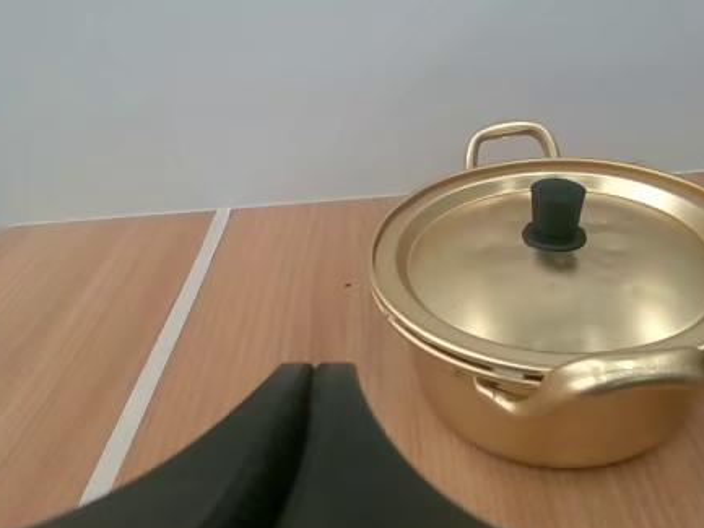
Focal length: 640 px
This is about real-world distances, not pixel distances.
Prompt: I want to know how far the spot at (659, 242) is from the spot at (108, 489).
Response: 26.6 centimetres

Prompt: I want to know how far the spot at (647, 262) is from the spot at (343, 319).
Response: 17.4 centimetres

Prompt: I want to know how far the spot at (171, 379) is from the spot at (317, 104).
Response: 22.3 centimetres

